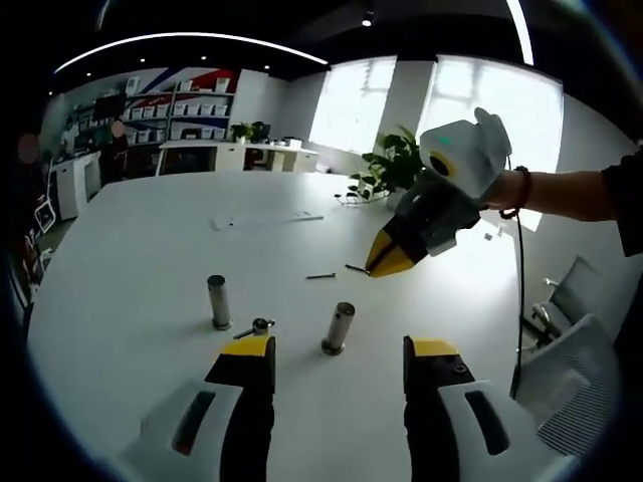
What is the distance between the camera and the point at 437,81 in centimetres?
198.5

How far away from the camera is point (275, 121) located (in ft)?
16.005

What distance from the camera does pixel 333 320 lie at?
0.205 metres

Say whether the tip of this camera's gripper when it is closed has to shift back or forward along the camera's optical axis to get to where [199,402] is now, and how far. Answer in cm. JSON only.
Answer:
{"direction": "back", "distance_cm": 6.8}

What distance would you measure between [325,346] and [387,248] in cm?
13.2

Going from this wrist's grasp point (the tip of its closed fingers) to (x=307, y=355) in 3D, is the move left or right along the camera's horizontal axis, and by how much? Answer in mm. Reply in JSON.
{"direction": "left", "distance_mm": 33}

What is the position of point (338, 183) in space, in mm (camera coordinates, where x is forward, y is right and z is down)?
(1128, 19, -334)

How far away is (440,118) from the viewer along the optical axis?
6.955 ft

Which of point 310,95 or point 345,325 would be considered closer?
point 345,325

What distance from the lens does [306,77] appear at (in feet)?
13.094

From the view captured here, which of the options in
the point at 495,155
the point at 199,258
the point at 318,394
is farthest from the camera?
the point at 199,258

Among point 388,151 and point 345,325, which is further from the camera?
point 388,151

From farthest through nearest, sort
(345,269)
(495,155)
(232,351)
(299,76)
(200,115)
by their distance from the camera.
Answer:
(299,76)
(200,115)
(345,269)
(495,155)
(232,351)

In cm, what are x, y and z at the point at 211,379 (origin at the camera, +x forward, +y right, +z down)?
(6.2, -4.9, 5.4)

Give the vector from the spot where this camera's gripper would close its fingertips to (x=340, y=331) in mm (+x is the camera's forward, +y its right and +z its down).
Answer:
(92, 2, 31)

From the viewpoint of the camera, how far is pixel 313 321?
0.260 meters

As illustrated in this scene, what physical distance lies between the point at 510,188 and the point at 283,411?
0.316 metres

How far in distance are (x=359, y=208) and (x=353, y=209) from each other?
0.130 feet

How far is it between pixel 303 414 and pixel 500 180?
0.977ft

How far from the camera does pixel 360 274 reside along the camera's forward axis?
1.261 ft

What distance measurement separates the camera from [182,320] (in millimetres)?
196

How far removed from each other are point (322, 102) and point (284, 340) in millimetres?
4715

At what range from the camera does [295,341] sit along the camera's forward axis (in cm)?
22.5

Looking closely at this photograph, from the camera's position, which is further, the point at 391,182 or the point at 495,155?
the point at 391,182

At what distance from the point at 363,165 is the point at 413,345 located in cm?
346.5

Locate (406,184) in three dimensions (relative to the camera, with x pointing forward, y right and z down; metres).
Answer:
(0.748, 0.270, -0.227)

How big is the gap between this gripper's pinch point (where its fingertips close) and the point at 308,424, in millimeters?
109
